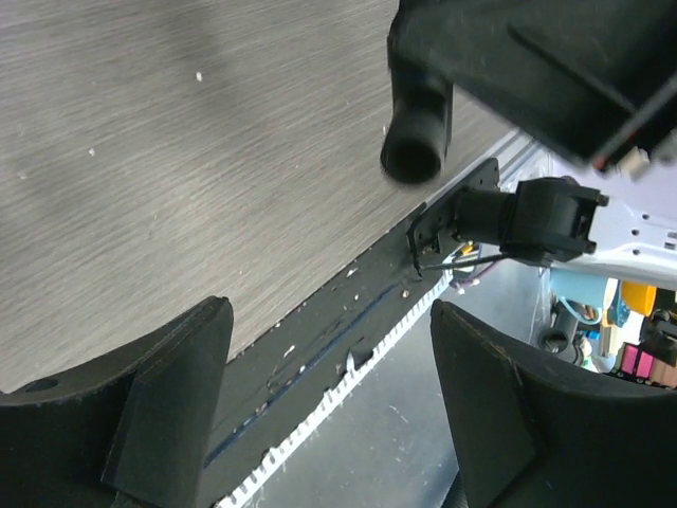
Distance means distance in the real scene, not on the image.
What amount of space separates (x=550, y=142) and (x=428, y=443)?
533mm

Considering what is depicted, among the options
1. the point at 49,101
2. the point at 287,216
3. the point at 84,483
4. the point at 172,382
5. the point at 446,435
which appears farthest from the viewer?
the point at 446,435

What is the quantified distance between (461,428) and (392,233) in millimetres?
324

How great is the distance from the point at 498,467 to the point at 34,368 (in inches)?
9.53

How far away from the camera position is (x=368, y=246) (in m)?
0.405

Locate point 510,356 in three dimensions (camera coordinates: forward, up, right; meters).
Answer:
(0.090, -0.022, 0.037)

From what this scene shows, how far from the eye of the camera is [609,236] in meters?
0.380

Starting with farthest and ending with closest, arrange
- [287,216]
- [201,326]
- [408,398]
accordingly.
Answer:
[408,398] → [287,216] → [201,326]

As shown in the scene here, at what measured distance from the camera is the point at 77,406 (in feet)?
0.201

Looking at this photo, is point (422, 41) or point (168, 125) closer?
point (422, 41)

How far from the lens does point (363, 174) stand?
1.250 ft

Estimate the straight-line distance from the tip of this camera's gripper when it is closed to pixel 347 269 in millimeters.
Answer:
241

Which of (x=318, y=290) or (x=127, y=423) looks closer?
(x=127, y=423)

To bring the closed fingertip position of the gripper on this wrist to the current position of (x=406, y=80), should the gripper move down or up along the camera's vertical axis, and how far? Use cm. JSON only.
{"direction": "up", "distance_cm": 7.7}

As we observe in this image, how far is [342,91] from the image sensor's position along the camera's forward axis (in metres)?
0.344

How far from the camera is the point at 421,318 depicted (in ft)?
1.634

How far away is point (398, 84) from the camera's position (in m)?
0.140

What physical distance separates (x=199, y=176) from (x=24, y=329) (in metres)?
0.129

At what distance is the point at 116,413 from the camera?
0.237 ft

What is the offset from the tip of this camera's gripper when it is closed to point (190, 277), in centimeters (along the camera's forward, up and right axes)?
(13.0, 0.4, -9.7)

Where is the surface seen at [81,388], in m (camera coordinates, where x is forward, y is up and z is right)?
(0.070, -0.022, -0.044)

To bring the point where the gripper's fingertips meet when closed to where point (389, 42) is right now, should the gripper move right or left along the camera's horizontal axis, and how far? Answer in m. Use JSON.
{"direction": "right", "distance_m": 0.020}

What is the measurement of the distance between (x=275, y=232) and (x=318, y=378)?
0.492 feet

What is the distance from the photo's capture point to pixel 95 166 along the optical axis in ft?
0.743

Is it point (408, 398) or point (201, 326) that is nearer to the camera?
point (201, 326)

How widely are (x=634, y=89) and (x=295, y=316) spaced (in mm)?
281

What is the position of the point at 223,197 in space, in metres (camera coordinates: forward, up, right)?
(0.285, 0.040, -0.080)
